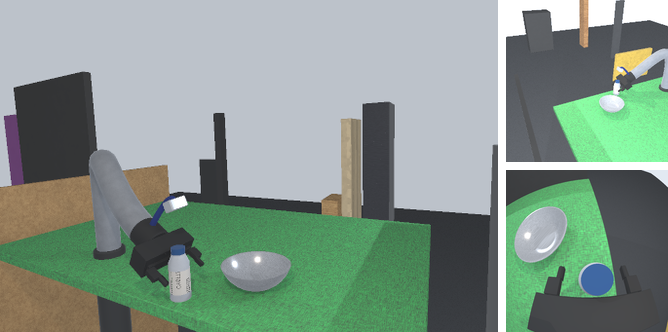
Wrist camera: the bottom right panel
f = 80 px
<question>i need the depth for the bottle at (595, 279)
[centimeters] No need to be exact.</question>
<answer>7 centimeters</answer>
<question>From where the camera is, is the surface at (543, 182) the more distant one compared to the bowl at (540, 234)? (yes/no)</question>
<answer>yes</answer>
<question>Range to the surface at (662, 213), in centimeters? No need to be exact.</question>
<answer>125 centimeters</answer>
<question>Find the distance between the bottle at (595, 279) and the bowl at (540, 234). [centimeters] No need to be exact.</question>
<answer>22 centimeters</answer>
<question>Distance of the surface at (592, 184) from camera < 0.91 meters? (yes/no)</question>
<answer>no</answer>
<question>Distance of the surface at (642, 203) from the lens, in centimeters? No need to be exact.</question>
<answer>134 centimeters</answer>
